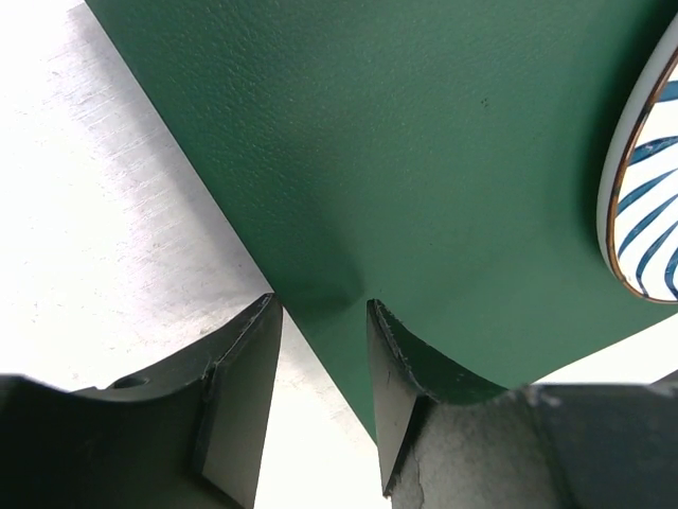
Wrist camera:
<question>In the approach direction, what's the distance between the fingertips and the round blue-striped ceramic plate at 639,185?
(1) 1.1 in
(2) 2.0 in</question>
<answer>2</answer>
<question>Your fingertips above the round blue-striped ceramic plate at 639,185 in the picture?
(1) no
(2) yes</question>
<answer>1</answer>
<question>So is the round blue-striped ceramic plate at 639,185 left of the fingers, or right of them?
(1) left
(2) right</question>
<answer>2</answer>
